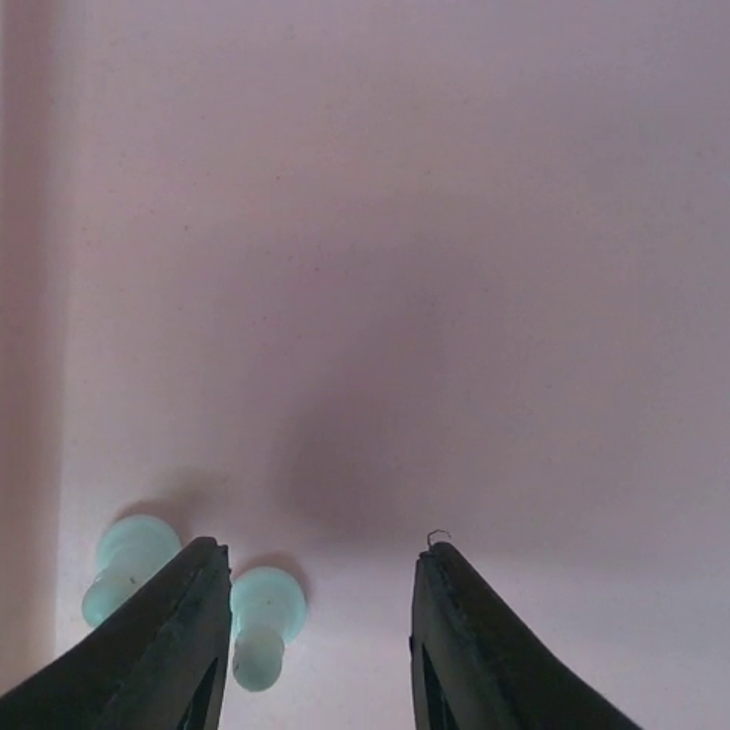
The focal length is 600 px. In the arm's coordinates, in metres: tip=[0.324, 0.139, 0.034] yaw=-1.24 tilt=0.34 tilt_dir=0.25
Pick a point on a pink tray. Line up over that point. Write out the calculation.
Pink tray: pixel (353, 277)
Going straight down, the gripper lands at: (326, 526)
Gap right in the picture ≈ 0.005 m
Gap up in the picture ≈ 0.048 m
Picture right, in the arm's axes = (cos(yaw), sin(yaw)) = (cos(-1.24), sin(-1.24)) = (0.325, -0.946)
Picture up, in the arm's axes = (-sin(yaw), cos(yaw)) = (0.946, 0.325)
Move = gap right × picture right + gap up × picture up = 0.005 × (0.325, -0.946) + 0.048 × (0.946, 0.325) = (0.047, 0.011) m
Goal = tip + move = (0.324, 0.139) + (0.047, 0.011) = (0.371, 0.150) m
Distance to move = √(0.047² + 0.011²) = 0.048 m
Already lined up (within 0.02 m)? 0.048 ≥ 0.02, so no
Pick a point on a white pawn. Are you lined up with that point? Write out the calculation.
White pawn: pixel (140, 543)
Going straight down, the gripper lands at: (326, 526)
Gap right in the picture ≈ -0.034 m
Gap up in the picture ≈ -0.001 m
Picture right, in the arm's axes = (cos(yaw), sin(yaw)) = (cos(-1.24), sin(-1.24)) = (0.325, -0.946)
Picture up, in the arm's axes = (-sin(yaw), cos(yaw)) = (0.946, 0.325)
Move = gap right × picture right + gap up × picture up = -0.034 × (0.325, -0.946) + (-0.001) × (0.946, 0.325) = (-0.012, 0.032) m
Goal = tip + move = (0.324, 0.139) + (-0.012, 0.032) = (0.312, 0.171) m
Distance to move = √((-0.012)² + 0.032²) = 0.034 m
Lined up (within 0.02 m)? 0.034 ≥ 0.02, so no
